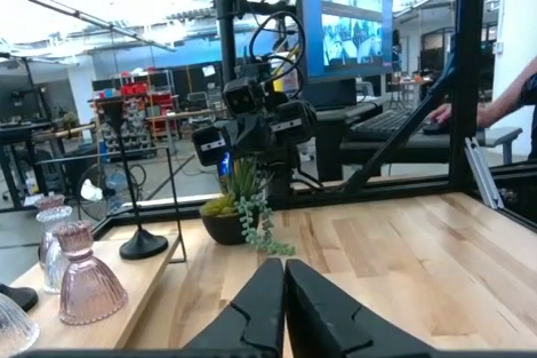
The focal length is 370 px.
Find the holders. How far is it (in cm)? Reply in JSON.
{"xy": [89, 275], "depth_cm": 38.2}
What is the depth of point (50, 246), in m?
0.438
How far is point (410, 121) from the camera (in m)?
0.743
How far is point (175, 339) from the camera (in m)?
0.410
